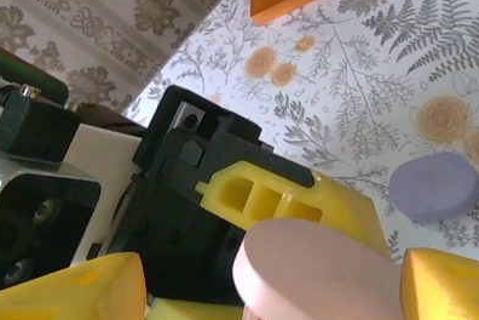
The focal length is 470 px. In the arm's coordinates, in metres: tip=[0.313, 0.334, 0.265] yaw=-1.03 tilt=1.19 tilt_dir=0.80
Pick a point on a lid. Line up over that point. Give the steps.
Lid: at (330, 295)
Where the gripper would land: (273, 273)
Error right in the picture ~ 0.008 m
Error up in the picture ~ -0.004 m
Picture right, in the arm's axes = (cos(yaw), sin(yaw)) = (cos(-1.03), sin(-1.03)) = (0.515, -0.857)
Picture up, in the arm's axes = (-sin(yaw), cos(yaw)) = (0.857, 0.515)
Move = error right * picture right + error up * picture up = 0.008 * (0.515, -0.857) + (-0.004) * (0.857, 0.515) = (0.001, -0.009) m
Goal = tip + move = (0.313, 0.334) + (0.001, -0.009) = (0.314, 0.325) m
Length of the move = sqrt(0.001**2 + (-0.009)**2) = 0.009 m
Already lined up (within 0.02 m)? 0.009 < 0.02, so yes
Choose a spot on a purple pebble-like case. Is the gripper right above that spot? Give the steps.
Purple pebble-like case: at (433, 186)
Where the gripper would land: (273, 273)
Error right in the picture ~ -0.010 m (as if seen from straight overhead; perspective puts the point's pixel right of the landing spot)
Error up in the picture ~ 0.118 m
Picture right, in the arm's axes = (cos(yaw), sin(yaw)) = (cos(-1.03), sin(-1.03)) = (0.515, -0.857)
Picture up, in the arm's axes = (-sin(yaw), cos(yaw)) = (0.857, 0.515)
Move = error right * picture right + error up * picture up = -0.010 * (0.515, -0.857) + 0.118 * (0.857, 0.515) = (0.096, 0.069) m
Goal = tip + move = (0.313, 0.334) + (0.096, 0.069) = (0.409, 0.403) m
Length of the move = sqrt(0.096**2 + 0.069**2) = 0.118 m
Lined up (within 0.02 m)? 0.118 >= 0.02, so no
